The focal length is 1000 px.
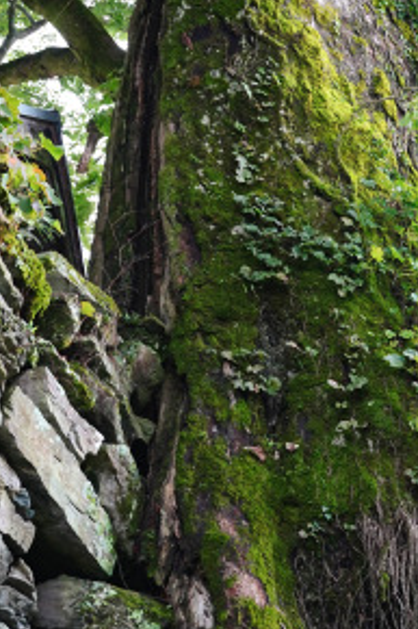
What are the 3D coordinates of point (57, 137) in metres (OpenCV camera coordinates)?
(-0.96, -1.12, 6.29)

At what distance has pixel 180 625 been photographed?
190 inches

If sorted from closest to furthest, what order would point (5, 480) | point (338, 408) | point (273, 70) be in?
point (5, 480)
point (338, 408)
point (273, 70)

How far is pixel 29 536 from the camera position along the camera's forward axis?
4.66 metres

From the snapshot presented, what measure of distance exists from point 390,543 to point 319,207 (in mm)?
2028

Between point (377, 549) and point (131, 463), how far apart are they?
4.67ft

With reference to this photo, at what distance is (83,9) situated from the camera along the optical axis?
10.1 meters

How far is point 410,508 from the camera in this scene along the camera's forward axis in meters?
4.96

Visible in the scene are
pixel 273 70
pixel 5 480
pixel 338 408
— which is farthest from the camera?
pixel 273 70

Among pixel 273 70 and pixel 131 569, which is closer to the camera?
pixel 131 569

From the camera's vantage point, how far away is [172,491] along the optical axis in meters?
5.25

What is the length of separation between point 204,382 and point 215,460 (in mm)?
468

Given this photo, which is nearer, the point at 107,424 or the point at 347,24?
the point at 107,424

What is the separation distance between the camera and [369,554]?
487 cm

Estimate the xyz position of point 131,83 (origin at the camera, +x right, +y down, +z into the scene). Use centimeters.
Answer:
(-59, -175, 748)

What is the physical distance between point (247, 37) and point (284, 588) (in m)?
3.54

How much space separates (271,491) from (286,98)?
2.58m

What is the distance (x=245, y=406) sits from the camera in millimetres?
5385

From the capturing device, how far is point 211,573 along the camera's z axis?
15.9ft

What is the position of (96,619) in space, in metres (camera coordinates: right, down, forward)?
(-0.50, 1.34, 4.64)

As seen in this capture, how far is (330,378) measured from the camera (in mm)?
5388

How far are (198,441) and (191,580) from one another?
70cm
